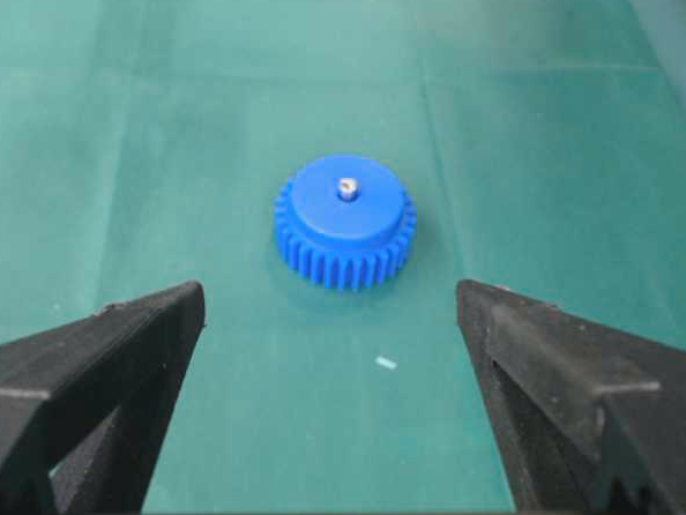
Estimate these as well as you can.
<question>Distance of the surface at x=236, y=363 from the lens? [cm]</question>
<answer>44.5 cm</answer>
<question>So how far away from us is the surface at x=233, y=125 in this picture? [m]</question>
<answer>0.570 m</answer>
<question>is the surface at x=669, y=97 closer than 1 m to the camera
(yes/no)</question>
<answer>yes</answer>
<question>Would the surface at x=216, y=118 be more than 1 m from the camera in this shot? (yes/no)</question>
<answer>no</answer>
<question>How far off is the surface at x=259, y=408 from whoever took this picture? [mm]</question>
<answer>428 mm</answer>
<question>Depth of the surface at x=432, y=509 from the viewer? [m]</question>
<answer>0.398 m</answer>
